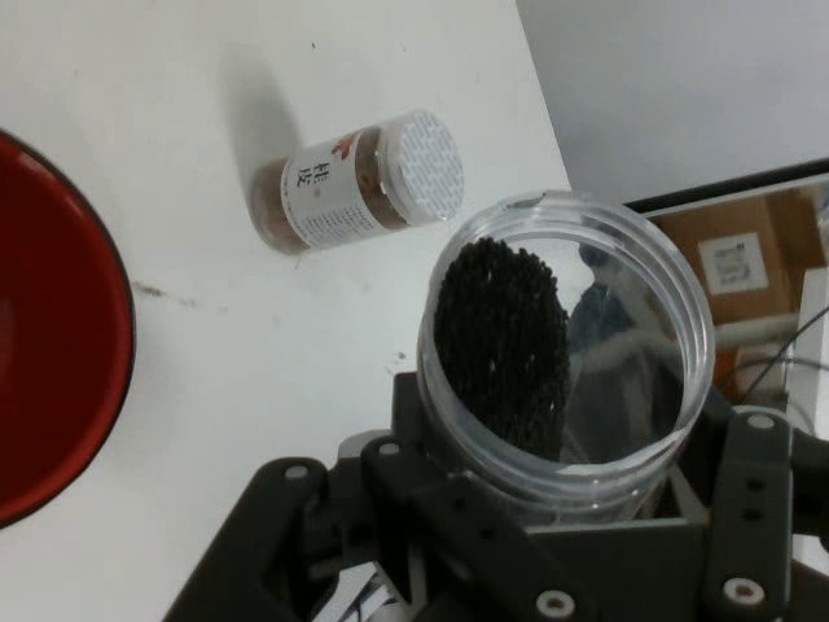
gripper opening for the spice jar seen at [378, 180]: 6 centimetres
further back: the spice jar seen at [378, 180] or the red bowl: The spice jar
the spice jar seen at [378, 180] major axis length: 13 centimetres
